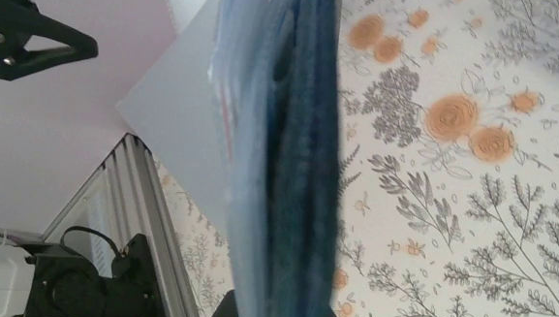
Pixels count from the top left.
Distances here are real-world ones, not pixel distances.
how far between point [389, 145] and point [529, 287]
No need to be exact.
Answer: It comes to 15 cm.
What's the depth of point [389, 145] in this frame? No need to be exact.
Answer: The camera is 37 cm from point [389, 145].
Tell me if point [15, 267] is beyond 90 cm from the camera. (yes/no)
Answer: no
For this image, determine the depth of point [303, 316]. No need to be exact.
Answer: The depth is 7 cm.
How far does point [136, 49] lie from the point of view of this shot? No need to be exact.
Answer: 61 cm or so.
